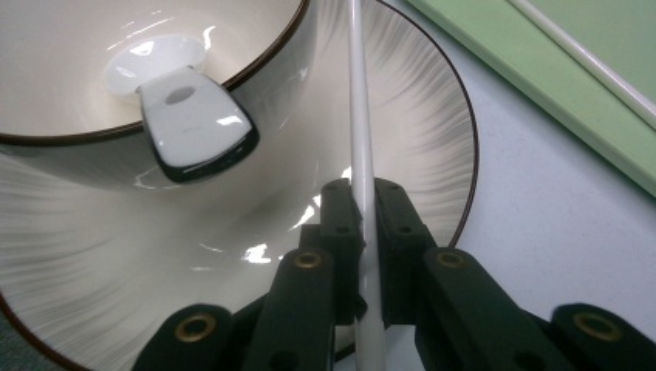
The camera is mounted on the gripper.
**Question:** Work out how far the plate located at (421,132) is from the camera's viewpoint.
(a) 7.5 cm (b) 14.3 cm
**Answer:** b

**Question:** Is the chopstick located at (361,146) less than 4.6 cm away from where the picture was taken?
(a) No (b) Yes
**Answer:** a

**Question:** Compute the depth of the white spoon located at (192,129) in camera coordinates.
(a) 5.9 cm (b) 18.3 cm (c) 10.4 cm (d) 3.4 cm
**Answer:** a

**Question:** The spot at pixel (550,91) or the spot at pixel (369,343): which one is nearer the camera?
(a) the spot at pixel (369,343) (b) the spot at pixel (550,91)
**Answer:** a

